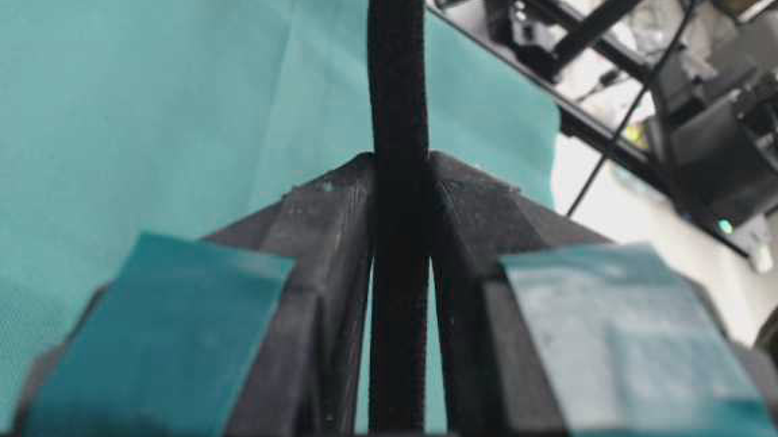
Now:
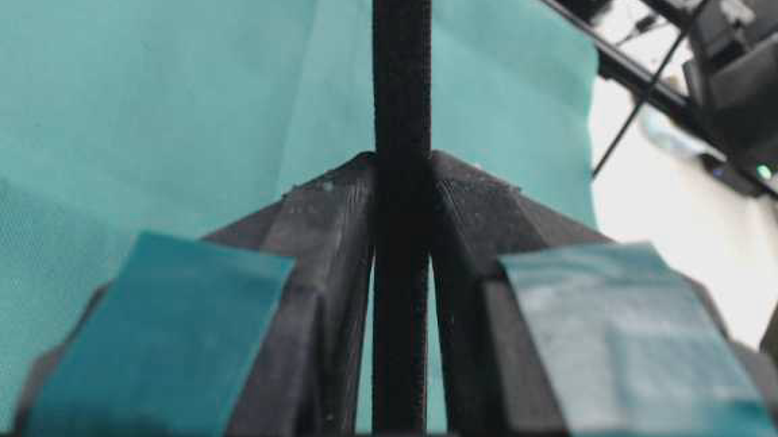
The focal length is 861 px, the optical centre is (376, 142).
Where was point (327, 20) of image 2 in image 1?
[290, 88]
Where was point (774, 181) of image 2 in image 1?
[735, 235]
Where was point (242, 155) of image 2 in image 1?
[203, 227]
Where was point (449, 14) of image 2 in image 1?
hidden
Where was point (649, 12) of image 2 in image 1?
[612, 67]
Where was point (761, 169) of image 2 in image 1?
[722, 223]
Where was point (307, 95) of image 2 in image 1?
[269, 163]
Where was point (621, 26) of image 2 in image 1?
[583, 83]
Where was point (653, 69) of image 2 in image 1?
[614, 126]
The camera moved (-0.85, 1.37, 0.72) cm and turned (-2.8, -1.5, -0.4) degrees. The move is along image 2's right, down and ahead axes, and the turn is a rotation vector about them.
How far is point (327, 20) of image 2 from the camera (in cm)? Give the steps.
In image 1: (290, 88)
Lens distortion: small
Without the rotation = (290, 88) rotated by (2.8, 1.5, 0.4) degrees = (313, 45)
Disparity in y = 45 − 20 = 25 px
Pixels from centre = 45 − 142 = -97 px
Depth = (focal length × move down − pixels from centre × move ahead) ÷ disparity = (861 × 1.37 − (-97) × 0.72) ÷ 25 = (1179.57 − (-69.84)) ÷ 25 = 1249.41 ÷ 25 = 50.0 cm
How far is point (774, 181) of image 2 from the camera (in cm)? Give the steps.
In image 1: (735, 235)
Lens distortion: small
Without the rotation = (735, 235) rotated by (2.8, 1.5, 0.4) degrees = (760, 196)
Disparity in y = 196 − 181 = 15 px
Pixels from centre = 196 − 142 = 54 px
Depth = (focal length × move down − pixels from centre × move ahead) ÷ disparity = (861 × 1.37 − 54 × 0.72) ÷ 15 = (1179.57 − 38.88) ÷ 15 = 1140.69 ÷ 15 = 76.0 cm
